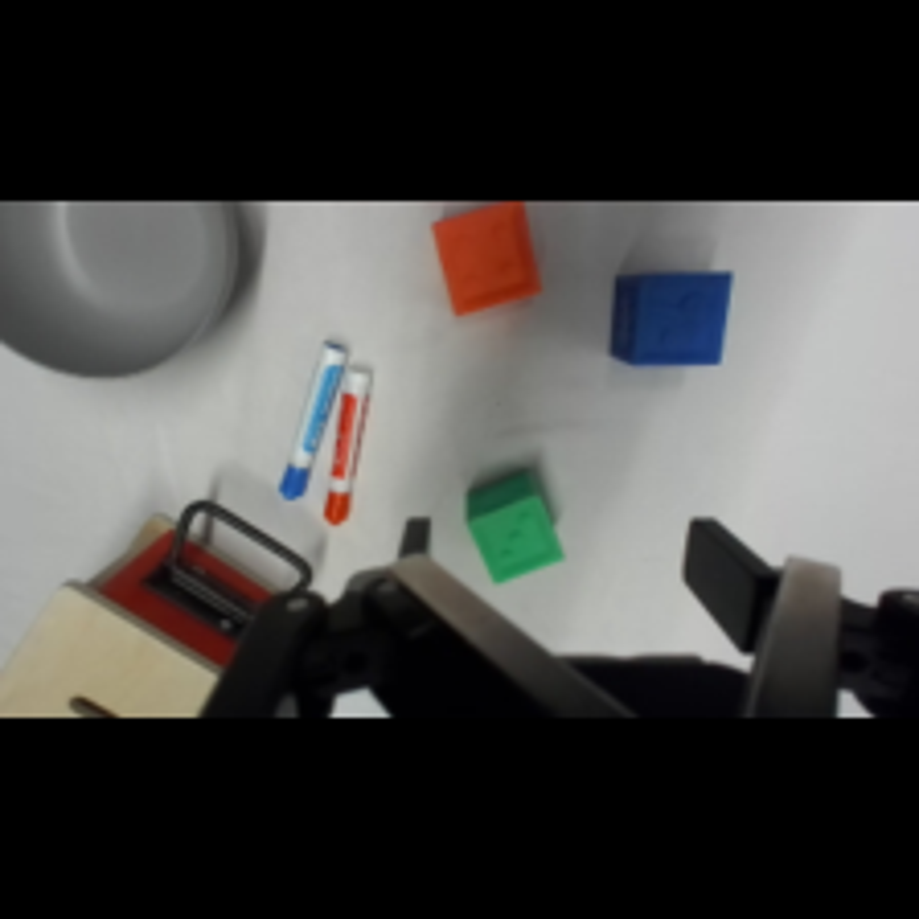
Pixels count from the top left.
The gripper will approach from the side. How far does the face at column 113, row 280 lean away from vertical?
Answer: 87°
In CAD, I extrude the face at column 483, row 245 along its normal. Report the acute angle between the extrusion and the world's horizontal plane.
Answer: 87°
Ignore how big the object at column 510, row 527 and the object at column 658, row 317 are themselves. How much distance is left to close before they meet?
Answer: 10 centimeters
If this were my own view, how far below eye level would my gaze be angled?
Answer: 74°
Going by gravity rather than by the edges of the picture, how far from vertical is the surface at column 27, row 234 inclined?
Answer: 55°
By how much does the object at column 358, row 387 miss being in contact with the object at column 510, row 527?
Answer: 9 centimeters
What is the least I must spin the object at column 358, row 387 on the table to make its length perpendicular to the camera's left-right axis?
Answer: 11°
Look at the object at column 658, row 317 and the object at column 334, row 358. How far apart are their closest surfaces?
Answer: 18 centimeters
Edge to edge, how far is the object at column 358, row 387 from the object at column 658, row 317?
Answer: 17 centimeters
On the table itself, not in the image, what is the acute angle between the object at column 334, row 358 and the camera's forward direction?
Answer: 21°
